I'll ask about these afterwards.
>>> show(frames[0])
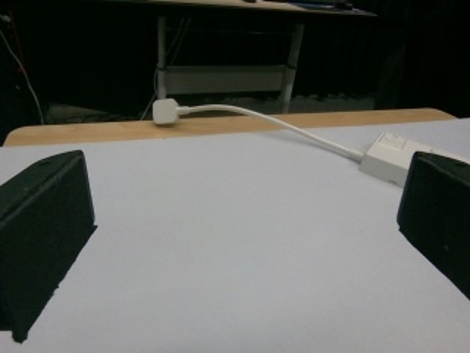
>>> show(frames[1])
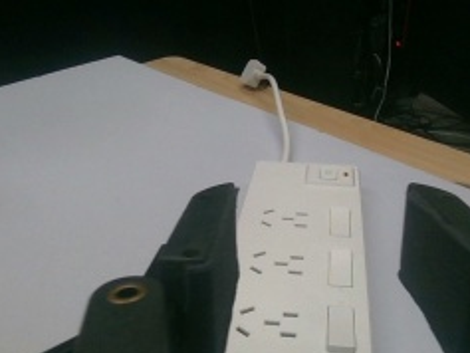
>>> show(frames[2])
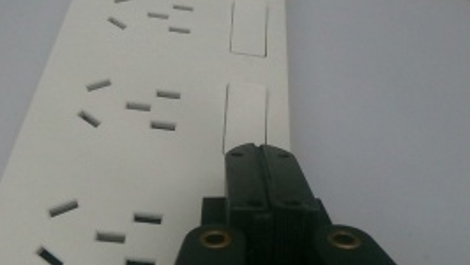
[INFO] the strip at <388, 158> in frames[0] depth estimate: 15 inches
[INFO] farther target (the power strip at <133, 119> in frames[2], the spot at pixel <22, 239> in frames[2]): the power strip at <133, 119> in frames[2]
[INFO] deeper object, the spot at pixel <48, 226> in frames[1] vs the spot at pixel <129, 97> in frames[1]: the spot at pixel <129, 97> in frames[1]
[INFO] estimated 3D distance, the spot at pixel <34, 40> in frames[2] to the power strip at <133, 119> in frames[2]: 3 inches
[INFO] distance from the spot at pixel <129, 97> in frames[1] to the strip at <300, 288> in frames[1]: 16 inches
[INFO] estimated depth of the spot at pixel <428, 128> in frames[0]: 22 inches
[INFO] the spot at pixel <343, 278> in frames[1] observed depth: 10 inches
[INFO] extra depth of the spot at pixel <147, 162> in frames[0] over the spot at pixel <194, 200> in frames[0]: 2 inches
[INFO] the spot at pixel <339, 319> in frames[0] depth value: 9 inches
